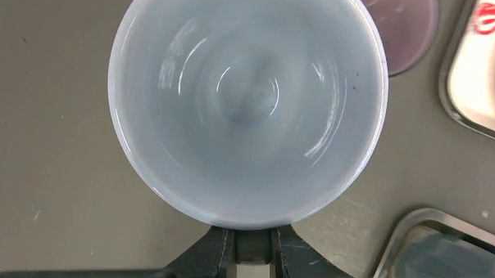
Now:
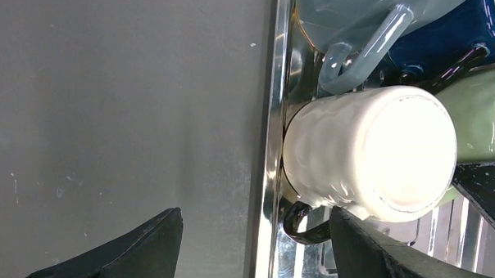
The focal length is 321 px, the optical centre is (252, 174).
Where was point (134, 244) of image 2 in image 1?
on the gripper
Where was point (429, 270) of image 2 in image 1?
on the gripper
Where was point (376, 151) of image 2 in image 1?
out of view
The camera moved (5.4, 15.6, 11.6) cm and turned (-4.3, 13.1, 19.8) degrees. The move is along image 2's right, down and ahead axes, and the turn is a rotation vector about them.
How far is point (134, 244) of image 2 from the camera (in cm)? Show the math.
Match in image 1: it moves with the camera, so can't triangulate
Depth by eye ≈ 9.8 cm
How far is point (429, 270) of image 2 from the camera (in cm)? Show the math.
Match in image 1: it moves with the camera, so can't triangulate
Depth by eye ≈ 7.6 cm
